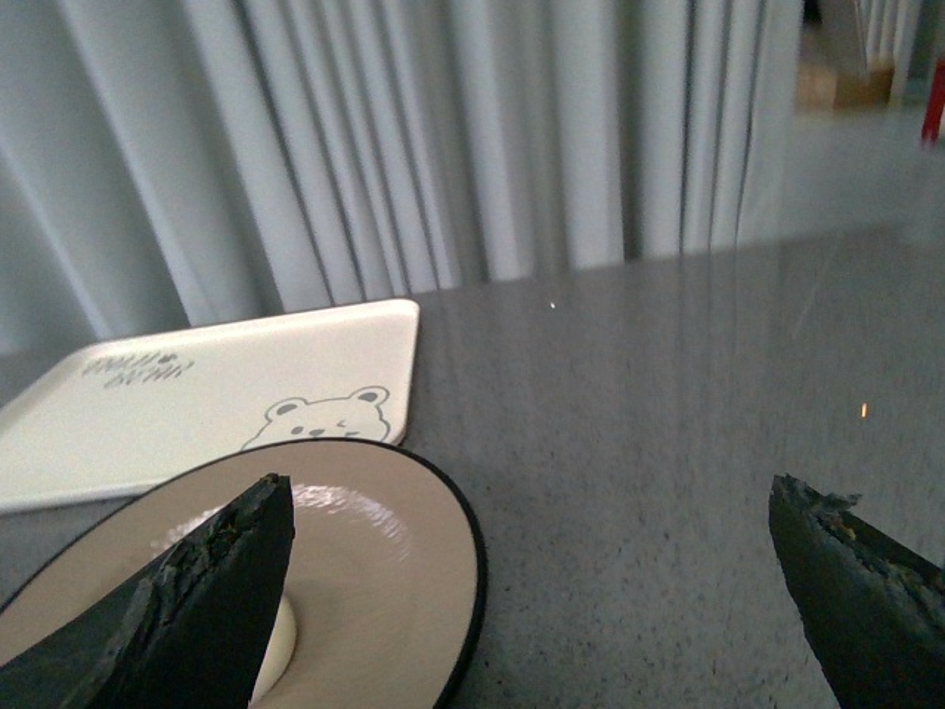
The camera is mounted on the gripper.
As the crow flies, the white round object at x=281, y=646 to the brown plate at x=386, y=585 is 5.3 centimeters.
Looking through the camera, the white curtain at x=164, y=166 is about 59.4 centimeters away.
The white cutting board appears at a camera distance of 52.0 centimeters.
